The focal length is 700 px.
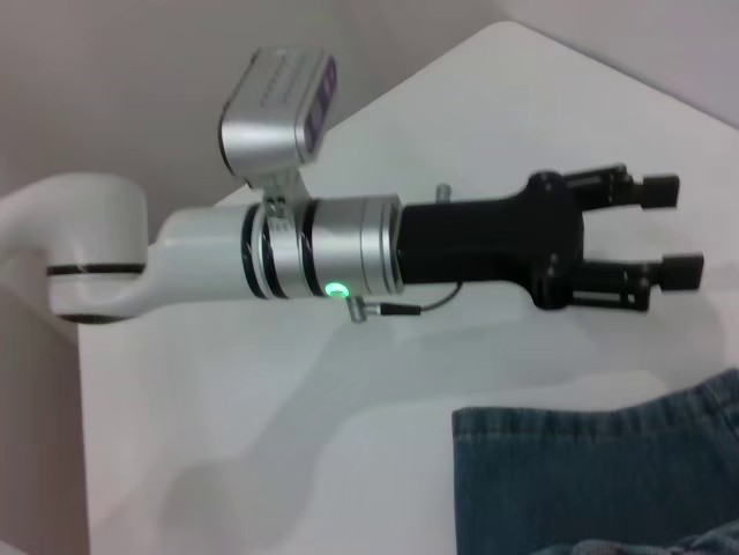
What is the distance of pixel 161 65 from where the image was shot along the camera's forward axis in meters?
1.014

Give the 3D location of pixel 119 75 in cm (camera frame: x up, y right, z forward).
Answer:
(28.7, -36.4, 99.6)

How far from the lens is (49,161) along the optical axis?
3.404 feet

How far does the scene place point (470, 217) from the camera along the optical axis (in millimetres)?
353

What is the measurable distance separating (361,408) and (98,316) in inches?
7.75

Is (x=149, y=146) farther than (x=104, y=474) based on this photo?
Yes

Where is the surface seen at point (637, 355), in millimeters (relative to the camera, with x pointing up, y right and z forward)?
(-48, 163, 442)

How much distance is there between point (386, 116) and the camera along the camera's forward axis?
757 millimetres

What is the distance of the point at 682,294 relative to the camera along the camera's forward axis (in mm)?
457

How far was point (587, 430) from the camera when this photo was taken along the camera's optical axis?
424 mm

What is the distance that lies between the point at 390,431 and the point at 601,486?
0.143m

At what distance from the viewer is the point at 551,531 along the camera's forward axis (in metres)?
0.392

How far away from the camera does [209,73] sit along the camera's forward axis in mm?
1053

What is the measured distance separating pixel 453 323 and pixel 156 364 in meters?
0.286

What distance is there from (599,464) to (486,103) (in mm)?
400

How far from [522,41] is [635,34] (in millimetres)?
183

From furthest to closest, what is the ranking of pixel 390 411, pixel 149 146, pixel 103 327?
pixel 149 146 → pixel 103 327 → pixel 390 411

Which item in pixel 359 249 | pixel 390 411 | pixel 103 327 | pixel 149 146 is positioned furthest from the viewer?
pixel 149 146

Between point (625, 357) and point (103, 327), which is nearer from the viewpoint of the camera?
point (625, 357)

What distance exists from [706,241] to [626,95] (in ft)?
0.616

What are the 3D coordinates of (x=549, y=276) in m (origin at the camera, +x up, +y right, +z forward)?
(0.001, 0.082, 0.335)

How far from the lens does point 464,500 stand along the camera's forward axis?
420 mm

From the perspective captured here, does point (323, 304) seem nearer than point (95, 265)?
No
